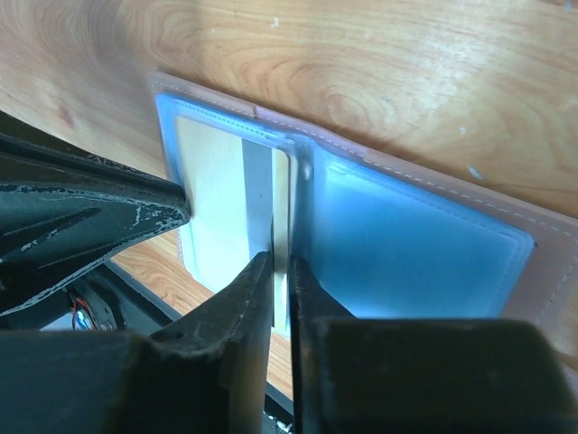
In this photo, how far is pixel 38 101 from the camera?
0.842 ft

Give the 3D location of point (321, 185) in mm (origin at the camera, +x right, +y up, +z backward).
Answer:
(10, 10, -125)

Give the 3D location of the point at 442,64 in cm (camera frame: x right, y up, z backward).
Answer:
(3.6, 3.5, -8.9)

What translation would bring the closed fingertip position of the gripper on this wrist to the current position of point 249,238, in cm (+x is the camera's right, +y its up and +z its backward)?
(-1.2, 0.9, -0.6)

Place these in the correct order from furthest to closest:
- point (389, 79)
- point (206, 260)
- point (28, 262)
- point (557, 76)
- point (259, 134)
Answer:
point (206, 260)
point (28, 262)
point (259, 134)
point (389, 79)
point (557, 76)

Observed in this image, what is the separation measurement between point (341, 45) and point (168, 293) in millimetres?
204

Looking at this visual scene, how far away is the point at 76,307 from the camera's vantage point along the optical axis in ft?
1.263

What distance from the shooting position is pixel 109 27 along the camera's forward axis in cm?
16.7

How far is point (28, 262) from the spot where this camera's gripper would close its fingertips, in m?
0.098

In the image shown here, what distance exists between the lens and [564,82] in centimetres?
7.6

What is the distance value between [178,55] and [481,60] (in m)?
0.109

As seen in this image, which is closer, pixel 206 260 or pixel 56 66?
pixel 206 260

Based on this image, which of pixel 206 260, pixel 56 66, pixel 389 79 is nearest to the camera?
pixel 389 79

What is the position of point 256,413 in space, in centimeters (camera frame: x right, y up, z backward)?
(-0.9, -5.5, -10.8)

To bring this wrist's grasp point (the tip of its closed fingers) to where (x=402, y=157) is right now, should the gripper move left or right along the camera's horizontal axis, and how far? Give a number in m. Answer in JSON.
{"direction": "right", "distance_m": 0.034}

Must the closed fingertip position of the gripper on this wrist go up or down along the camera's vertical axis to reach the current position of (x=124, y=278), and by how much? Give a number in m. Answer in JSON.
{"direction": "down", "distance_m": 0.034}

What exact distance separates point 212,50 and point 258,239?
0.070m

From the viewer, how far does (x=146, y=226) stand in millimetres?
160

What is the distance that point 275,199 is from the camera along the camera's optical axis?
13.6cm

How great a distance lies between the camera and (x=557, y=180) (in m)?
0.084

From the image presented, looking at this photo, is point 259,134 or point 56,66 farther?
point 56,66

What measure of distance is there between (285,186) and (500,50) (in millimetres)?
73

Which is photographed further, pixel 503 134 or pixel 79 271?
pixel 79 271

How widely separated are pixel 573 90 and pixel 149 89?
15.3 centimetres

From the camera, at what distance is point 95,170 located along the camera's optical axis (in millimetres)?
147

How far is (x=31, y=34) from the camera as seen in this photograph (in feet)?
0.722

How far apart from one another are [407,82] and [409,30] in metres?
0.012
